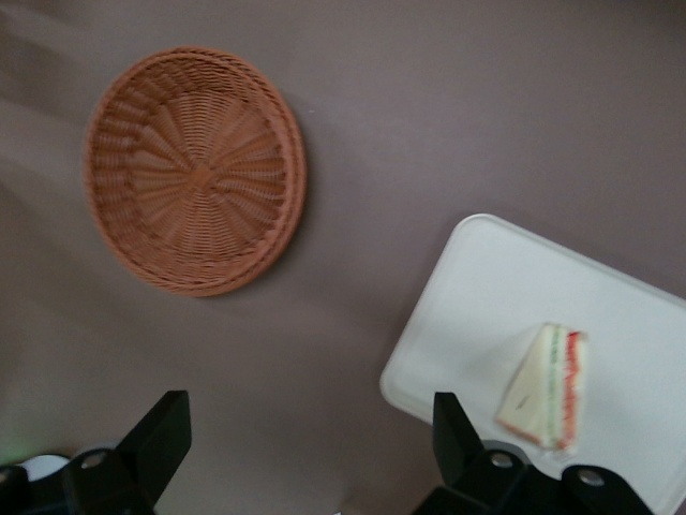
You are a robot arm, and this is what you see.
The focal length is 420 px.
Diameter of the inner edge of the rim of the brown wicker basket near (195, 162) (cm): 27.2
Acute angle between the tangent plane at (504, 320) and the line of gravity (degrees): 90
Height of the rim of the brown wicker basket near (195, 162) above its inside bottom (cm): 4.6
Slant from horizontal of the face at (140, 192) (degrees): 4
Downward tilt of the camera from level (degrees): 78
